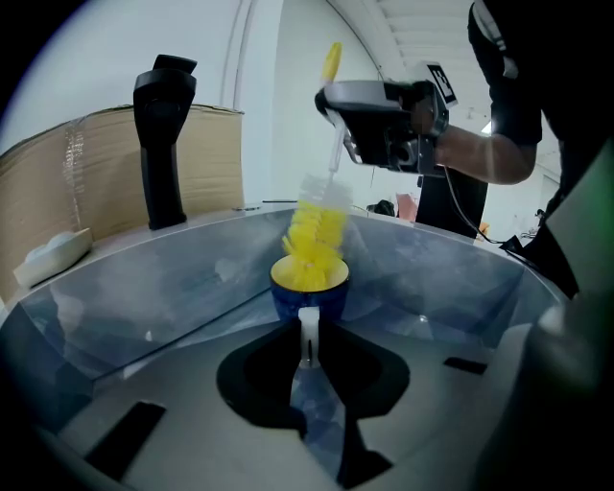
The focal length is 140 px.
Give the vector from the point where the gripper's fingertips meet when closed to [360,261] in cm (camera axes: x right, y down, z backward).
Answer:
(7.6, -3.0, -10.6)

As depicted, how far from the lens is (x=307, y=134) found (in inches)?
25.97

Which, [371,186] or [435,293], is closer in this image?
[435,293]

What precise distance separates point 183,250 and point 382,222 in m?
0.240

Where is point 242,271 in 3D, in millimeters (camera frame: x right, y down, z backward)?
(-89, 36, -191)

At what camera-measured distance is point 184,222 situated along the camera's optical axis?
152 mm

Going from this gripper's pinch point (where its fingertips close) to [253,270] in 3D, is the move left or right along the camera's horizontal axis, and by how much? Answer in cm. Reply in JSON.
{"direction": "left", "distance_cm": 8.6}

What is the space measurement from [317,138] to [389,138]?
0.739 m

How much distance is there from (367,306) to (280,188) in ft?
2.023

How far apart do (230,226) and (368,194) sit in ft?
6.129

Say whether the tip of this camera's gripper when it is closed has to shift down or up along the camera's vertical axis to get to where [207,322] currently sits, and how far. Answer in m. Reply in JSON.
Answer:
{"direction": "down", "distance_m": 0.052}

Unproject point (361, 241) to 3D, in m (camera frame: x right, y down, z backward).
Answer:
(0.081, -0.008, -0.206)

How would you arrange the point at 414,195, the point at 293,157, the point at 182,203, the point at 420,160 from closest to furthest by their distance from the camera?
the point at 420,160, the point at 182,203, the point at 293,157, the point at 414,195

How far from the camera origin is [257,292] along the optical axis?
220 mm

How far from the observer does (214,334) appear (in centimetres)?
15.0

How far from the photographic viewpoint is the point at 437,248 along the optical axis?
145 mm

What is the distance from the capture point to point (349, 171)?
115.2 centimetres

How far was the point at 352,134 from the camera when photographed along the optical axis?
0.505 feet

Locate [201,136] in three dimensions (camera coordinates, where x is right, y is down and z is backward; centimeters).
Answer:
(-19.0, -20.0, -19.1)

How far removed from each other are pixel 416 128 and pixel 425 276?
0.199 m

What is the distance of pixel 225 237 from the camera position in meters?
0.161

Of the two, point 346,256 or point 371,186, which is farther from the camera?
point 371,186

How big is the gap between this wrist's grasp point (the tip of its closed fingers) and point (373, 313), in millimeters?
133

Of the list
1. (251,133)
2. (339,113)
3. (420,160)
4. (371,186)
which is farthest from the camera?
(371,186)

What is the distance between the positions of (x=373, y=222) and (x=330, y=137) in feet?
3.029

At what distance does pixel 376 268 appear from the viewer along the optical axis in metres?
0.203

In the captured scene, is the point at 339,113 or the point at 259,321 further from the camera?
the point at 259,321
